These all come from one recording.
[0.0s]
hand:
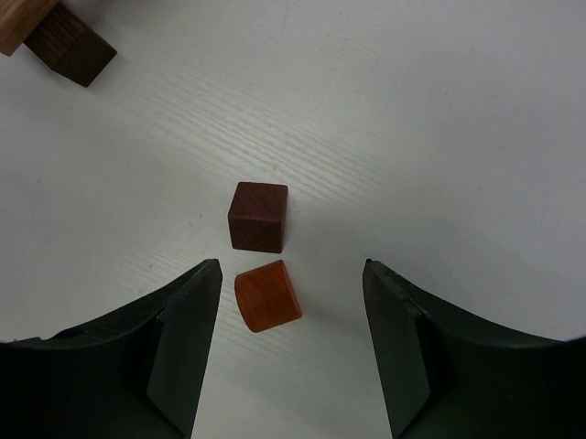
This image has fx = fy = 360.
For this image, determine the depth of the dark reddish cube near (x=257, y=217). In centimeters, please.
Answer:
19.3
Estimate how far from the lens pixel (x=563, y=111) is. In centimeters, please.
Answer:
20.0
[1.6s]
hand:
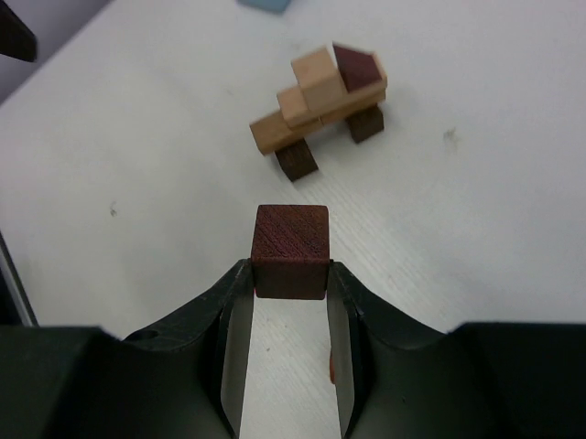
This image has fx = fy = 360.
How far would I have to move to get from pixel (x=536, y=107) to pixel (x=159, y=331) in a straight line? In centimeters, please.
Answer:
35.3
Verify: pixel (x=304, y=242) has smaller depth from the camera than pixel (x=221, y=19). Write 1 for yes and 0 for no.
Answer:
1
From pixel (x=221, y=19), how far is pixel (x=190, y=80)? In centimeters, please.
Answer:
8.8
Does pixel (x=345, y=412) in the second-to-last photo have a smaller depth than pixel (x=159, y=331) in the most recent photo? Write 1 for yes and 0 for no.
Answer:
0
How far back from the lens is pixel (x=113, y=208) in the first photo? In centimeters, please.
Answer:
22.0
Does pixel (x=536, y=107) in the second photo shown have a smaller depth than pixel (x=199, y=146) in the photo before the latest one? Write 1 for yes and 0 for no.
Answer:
0
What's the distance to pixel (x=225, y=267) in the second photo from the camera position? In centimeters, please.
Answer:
34.5
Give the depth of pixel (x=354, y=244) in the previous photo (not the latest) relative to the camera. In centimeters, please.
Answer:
20.9
